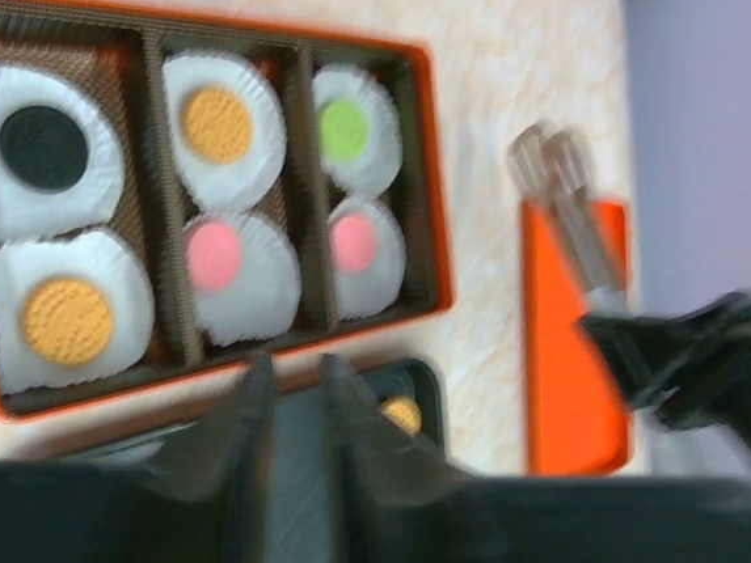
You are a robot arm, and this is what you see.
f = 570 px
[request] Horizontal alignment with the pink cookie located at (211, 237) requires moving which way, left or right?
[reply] left
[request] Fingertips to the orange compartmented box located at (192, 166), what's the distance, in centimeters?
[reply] 24.0 centimeters
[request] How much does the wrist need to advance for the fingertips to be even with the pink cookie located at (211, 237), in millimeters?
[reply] 175 millimeters
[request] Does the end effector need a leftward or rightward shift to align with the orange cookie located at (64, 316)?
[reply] left
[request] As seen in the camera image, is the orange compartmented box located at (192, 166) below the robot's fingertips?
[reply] no
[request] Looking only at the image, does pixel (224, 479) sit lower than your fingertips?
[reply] yes
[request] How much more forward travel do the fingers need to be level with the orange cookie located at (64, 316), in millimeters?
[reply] 108 millimeters
